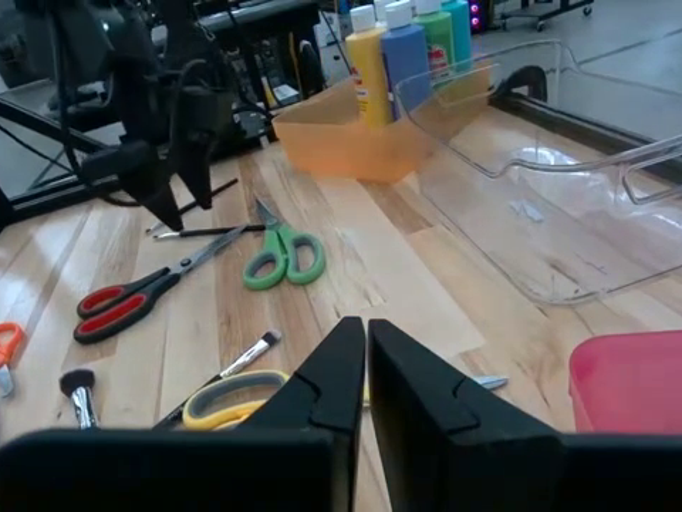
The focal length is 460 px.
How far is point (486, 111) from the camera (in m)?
0.631
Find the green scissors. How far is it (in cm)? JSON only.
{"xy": [286, 239], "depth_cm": 45.1}
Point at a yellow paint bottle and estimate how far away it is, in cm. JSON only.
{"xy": [365, 54], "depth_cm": 49.5}
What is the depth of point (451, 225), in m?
0.417
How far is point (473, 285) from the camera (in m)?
0.344
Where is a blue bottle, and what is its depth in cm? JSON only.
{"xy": [402, 41], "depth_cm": 48.5}
